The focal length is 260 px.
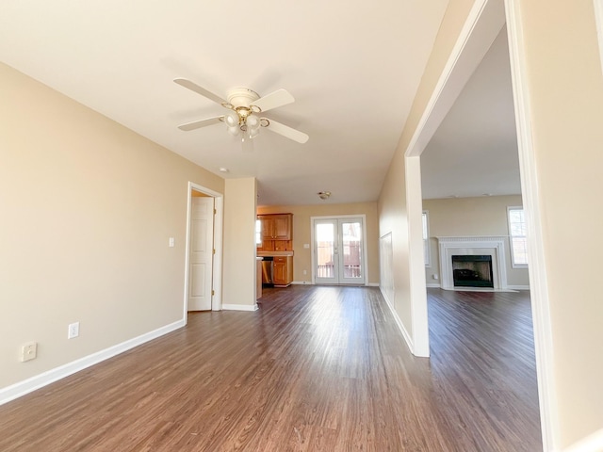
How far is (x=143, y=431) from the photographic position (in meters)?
1.48

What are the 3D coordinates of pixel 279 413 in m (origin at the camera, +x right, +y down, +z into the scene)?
(-0.14, 1.18, 1.61)

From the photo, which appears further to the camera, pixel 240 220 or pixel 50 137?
pixel 240 220

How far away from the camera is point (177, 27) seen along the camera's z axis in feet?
4.91

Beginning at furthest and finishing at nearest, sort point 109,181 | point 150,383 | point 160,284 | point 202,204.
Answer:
point 202,204 > point 160,284 > point 109,181 > point 150,383

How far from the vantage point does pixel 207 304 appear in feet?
14.5

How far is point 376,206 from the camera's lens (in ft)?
23.4

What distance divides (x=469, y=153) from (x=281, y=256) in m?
4.93

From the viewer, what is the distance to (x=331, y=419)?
155 centimetres

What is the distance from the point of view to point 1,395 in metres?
1.75

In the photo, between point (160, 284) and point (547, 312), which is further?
point (160, 284)

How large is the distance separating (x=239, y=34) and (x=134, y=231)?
2.29m

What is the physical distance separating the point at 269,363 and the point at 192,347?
0.96 metres

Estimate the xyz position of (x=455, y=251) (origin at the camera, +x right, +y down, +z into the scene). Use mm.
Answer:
(3929, 661, 6523)

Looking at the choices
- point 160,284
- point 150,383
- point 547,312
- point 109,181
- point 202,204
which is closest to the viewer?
point 547,312

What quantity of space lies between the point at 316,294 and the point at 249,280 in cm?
198

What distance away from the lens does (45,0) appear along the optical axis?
1.35m

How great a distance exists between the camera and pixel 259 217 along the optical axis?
7.74 metres

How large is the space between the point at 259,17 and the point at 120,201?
2.23 metres

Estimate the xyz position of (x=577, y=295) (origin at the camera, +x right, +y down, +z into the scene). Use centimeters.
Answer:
(65, 16, 61)

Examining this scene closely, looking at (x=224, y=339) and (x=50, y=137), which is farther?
(x=224, y=339)

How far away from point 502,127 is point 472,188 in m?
3.27

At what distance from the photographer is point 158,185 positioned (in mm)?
3158
